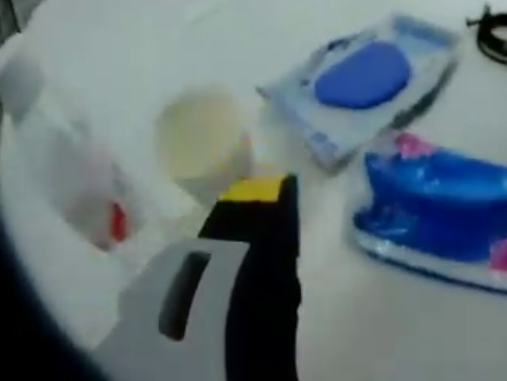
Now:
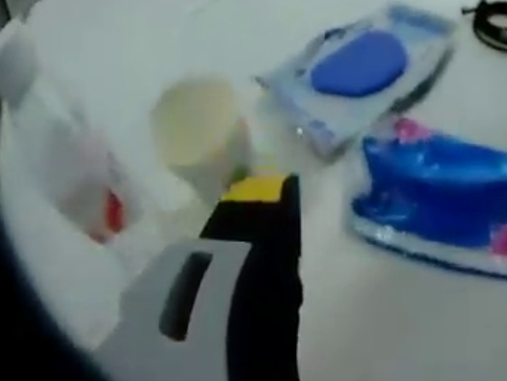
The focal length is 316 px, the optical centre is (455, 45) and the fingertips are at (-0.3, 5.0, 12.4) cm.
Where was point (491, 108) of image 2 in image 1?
[493, 123]
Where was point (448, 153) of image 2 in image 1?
[449, 168]
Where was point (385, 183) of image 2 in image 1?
[386, 197]
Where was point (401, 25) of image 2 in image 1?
[405, 37]
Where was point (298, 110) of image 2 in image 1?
[301, 122]
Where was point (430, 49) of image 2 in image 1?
[434, 62]
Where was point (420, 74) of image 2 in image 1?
[423, 87]
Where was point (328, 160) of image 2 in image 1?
[330, 172]
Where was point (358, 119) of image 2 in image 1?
[360, 132]
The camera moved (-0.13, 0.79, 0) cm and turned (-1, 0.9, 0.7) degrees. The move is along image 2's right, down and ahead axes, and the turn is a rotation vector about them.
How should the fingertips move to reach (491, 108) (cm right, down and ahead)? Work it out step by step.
Match in image 1: (493, 123)
Lens distortion: small
With the camera's turn undone = (493, 123) rotated by (1, -0.9, -0.7) degrees = (489, 117)
Disparity in y = 117 − 108 = 9 px, too small to triangulate
Estimated depth ≈ 29.2 cm
Right of the camera ≈ 3.3 cm
Down from the camera ≈ 6.0 cm
From the fingertips = (right, down, depth) − fingertips = (3.3, 6.0, 29.2) − (-0.3, 5.0, 12.4) = (3.6, 1.0, 16.8) cm
Between the fingers? no
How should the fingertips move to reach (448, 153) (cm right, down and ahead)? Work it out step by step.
Match in image 1: (449, 168)
Lens distortion: small
With the camera's turn undone = (449, 168) rotated by (1, -0.9, -0.7) degrees = (446, 162)
Disparity in y = 162 − 153 = 9 px, too small to triangulate
Estimated depth ≈ 21.8 cm
Right of the camera ≈ -0.5 cm
Down from the camera ≈ 7.8 cm
From the fingertips = (right, down, depth) − fingertips = (-0.5, 7.8, 21.8) − (-0.3, 5.0, 12.4) = (-0.2, 2.8, 9.4) cm
Between the fingers? no
